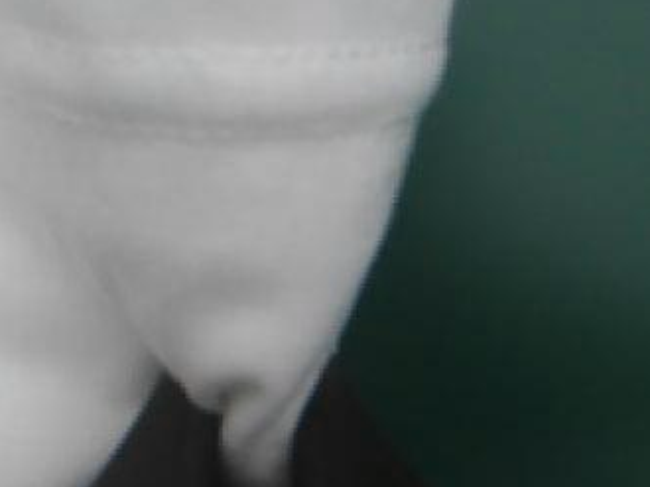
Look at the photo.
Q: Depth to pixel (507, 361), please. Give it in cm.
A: 14.5 cm.
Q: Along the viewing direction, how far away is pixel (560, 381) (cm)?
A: 14.4 cm.
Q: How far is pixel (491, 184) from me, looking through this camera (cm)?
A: 14.0 cm.
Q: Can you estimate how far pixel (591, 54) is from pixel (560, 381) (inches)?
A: 1.8 in.
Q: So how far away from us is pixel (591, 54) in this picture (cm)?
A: 13.5 cm.
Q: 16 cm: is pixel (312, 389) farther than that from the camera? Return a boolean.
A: False
